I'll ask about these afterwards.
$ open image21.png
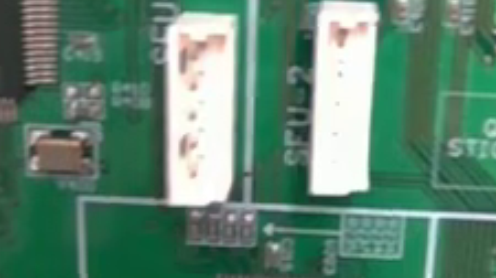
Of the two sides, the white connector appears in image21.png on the right.
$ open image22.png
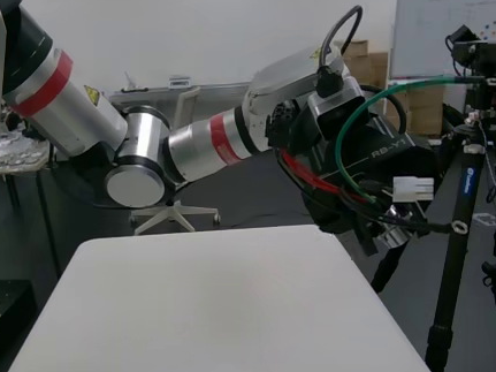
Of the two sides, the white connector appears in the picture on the right.
